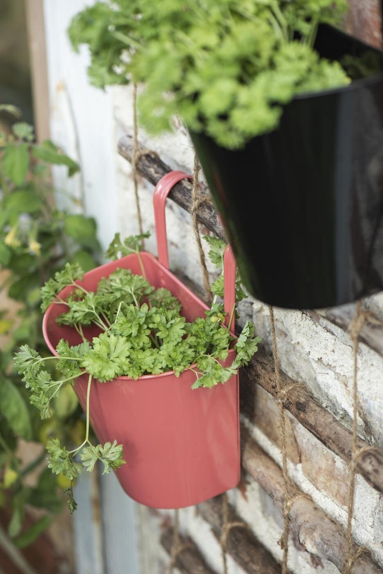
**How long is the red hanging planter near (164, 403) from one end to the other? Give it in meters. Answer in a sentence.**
Lengthwise, the red hanging planter near (164, 403) comes in at around 0.252 m.

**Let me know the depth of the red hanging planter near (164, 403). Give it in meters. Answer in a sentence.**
The range from the camera to the red hanging planter near (164, 403) is 0.634 m.

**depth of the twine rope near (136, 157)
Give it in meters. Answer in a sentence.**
Looking through the camera, the twine rope near (136, 157) is about 0.750 m away.

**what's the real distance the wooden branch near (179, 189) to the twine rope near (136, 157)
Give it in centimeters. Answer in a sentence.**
The 3D distance between the wooden branch near (179, 189) and the twine rope near (136, 157) comes to 8.3 cm.

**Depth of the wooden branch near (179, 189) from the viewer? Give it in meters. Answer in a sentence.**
The camera sees the wooden branch near (179, 189) at a depth of 0.685 m.

